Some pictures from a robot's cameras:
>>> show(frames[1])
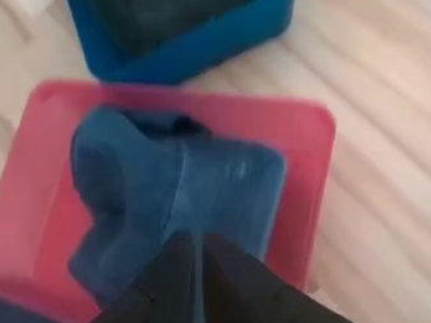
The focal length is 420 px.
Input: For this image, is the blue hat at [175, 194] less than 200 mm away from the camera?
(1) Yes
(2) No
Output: (2)
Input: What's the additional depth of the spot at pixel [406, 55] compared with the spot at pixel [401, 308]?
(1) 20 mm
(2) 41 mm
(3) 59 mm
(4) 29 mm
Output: (3)
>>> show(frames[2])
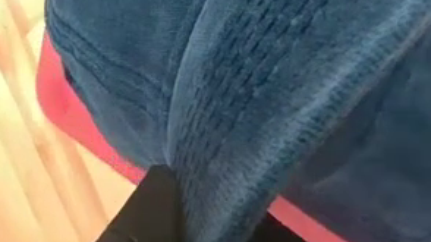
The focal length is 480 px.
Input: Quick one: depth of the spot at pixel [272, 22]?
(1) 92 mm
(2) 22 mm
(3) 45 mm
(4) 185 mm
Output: (1)
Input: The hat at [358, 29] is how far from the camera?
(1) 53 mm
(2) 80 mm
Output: (2)
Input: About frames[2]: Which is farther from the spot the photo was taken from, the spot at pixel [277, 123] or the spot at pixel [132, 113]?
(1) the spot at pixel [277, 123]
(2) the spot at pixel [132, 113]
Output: (2)
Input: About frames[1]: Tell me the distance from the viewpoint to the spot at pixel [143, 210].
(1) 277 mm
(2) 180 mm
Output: (1)
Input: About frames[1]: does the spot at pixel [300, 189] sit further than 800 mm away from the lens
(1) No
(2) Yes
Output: (1)
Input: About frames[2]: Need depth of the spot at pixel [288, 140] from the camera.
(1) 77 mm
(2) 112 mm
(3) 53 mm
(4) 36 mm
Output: (1)
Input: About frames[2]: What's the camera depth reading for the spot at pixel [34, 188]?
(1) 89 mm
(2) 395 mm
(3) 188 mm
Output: (2)
